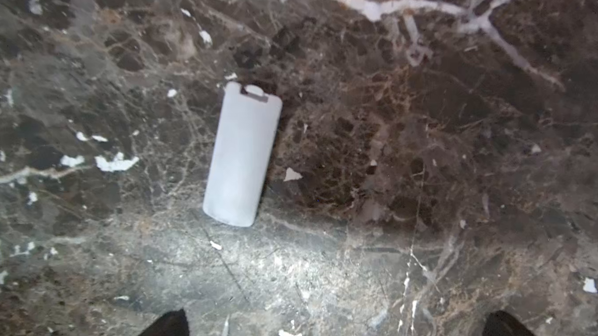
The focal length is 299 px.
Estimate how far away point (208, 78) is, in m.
0.137
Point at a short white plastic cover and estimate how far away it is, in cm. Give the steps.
Pixel: (243, 154)
Opposite edges: (227, 224), (255, 85)
Size in the image = √((255 - 227)² + (224 - 85)²) = 142 px
Actual size ≈ 6.2 cm
Distance from the camera = focal length · actual size / size in the image = 299 · 6.2 / 142 = 13.1 cm
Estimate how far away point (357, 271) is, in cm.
14.6
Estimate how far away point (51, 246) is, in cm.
15.2
